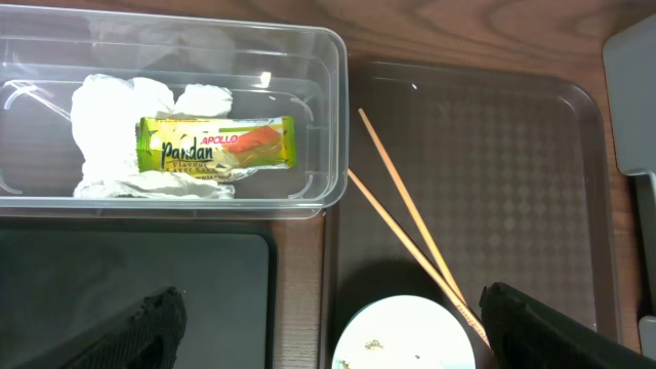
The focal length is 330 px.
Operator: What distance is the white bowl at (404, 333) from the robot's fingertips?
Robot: Something like 24.2 cm.
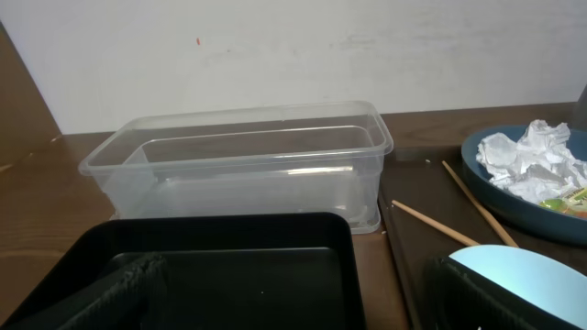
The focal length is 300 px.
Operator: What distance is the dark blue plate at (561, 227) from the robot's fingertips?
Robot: Something like 30.8 cm.
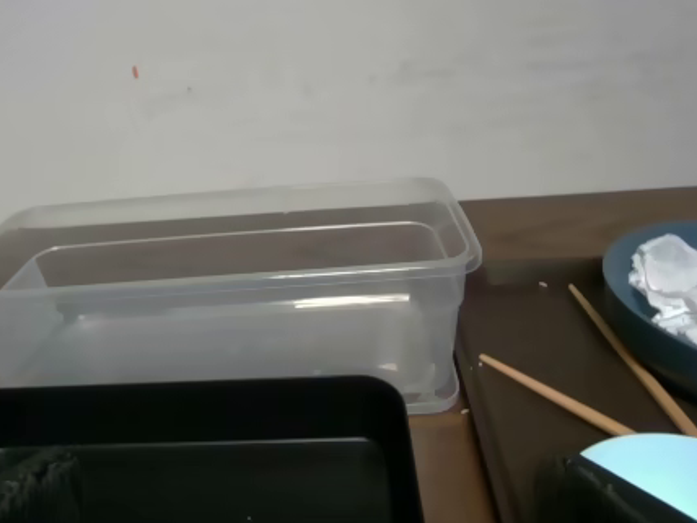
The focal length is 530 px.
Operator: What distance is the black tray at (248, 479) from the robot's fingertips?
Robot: Something like 21.2 cm.
